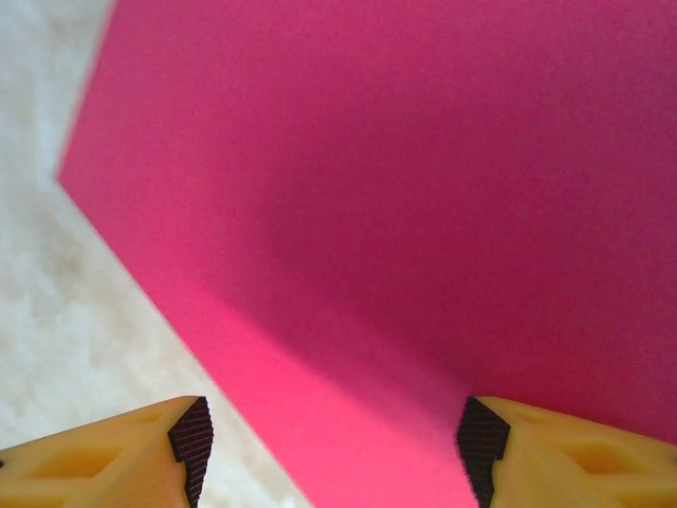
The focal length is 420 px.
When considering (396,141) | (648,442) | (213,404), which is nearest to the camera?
(648,442)

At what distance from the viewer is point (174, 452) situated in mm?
76

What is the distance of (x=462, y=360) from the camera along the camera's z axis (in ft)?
0.30

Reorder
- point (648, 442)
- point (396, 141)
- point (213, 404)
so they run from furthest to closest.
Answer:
point (213, 404) > point (396, 141) > point (648, 442)

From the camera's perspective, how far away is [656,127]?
0.07m

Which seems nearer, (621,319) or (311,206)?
(621,319)

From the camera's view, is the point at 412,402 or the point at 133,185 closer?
the point at 412,402

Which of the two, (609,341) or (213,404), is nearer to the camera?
(609,341)

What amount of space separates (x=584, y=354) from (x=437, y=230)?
1.46 inches

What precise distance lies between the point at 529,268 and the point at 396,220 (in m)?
0.03

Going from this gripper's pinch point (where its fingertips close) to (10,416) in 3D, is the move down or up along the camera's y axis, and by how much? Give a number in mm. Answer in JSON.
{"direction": "down", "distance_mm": 43}

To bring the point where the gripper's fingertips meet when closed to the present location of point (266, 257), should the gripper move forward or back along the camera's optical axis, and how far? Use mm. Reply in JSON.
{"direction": "forward", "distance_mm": 19}

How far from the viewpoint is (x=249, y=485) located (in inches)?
5.11

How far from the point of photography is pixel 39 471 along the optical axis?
0.06 metres

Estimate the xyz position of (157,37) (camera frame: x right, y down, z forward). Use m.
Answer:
(-0.053, -0.064, 0.120)

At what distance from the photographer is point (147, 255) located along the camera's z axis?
0.14 m

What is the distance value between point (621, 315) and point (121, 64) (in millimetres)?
149

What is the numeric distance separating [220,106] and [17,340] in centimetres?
16.1

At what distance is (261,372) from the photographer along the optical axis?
4.72 inches

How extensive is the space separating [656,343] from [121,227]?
0.490ft

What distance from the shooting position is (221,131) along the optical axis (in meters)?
0.11

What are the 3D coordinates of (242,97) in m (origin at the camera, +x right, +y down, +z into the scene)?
(-0.025, -0.042, 0.108)

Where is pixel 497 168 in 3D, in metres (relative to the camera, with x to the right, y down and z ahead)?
(0.031, -0.018, 0.082)

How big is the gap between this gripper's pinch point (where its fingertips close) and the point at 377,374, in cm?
1.4

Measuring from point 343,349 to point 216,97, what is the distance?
75 millimetres

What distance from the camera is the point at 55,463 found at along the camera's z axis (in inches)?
2.60

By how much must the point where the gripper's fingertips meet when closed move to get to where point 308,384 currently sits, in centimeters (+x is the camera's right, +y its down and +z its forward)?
(-0.9, -0.1, 1.9)
